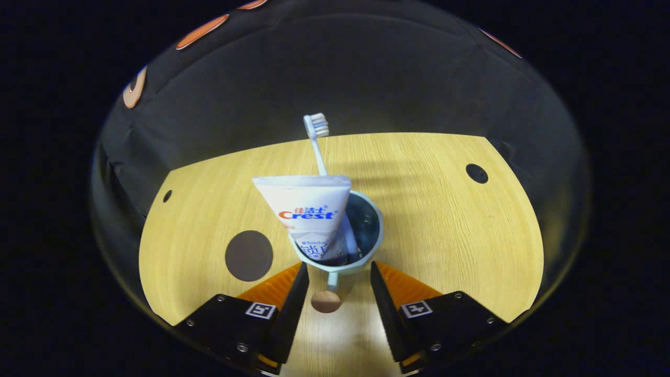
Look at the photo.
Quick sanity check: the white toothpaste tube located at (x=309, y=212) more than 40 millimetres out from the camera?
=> Yes.
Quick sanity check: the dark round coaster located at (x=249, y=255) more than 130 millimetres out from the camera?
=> Yes.
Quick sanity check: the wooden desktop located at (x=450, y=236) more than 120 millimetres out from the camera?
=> Yes.
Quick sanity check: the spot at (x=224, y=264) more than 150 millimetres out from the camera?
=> Yes.
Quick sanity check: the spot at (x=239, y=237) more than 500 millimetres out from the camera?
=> No.
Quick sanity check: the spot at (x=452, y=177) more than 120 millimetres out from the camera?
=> Yes.
